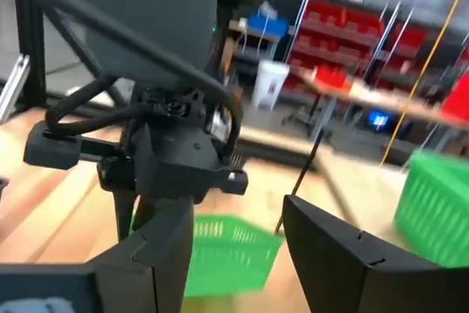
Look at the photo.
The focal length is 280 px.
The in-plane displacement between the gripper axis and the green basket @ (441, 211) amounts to 14.3 centimetres to the right and 4.3 centimetres down.
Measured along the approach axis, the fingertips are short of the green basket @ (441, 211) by 6.5 centimetres.
